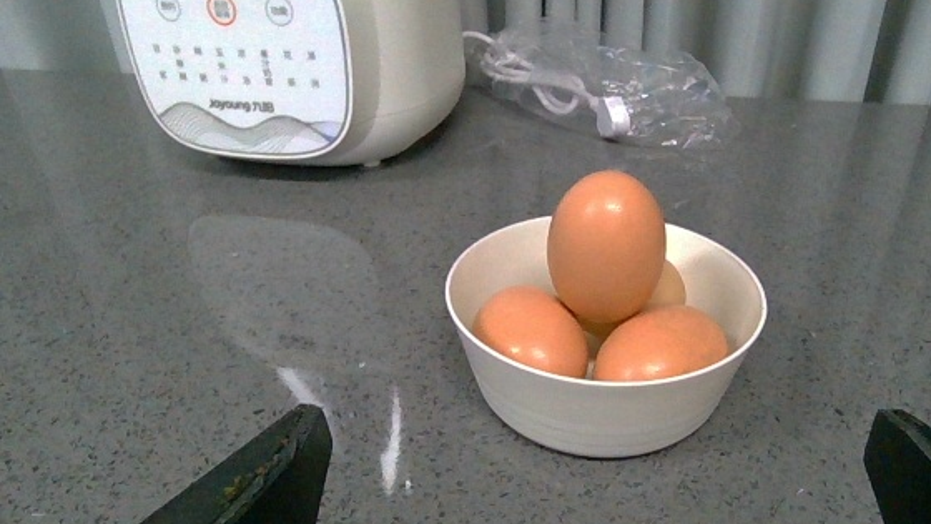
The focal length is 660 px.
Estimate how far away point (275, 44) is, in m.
0.393
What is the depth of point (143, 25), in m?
0.403
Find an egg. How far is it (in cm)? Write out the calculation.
Location: (607, 245)
Edge pixels: (606, 170), (606, 326)
Size in the image = 326 - 170 = 156 px
Real size ≈ 5.8 cm
Depth = focal length · real size / size in the image = 660 · 5.8 / 156 = 24.5 cm
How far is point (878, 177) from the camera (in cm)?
47.5
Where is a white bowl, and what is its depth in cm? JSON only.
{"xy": [607, 410], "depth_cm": 21.4}
